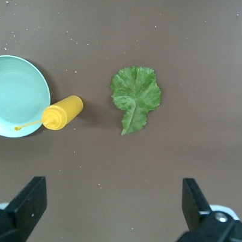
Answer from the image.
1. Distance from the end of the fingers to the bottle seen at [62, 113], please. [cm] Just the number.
29.3
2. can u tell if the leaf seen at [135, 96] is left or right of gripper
right
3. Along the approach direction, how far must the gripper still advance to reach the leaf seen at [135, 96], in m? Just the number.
0.392
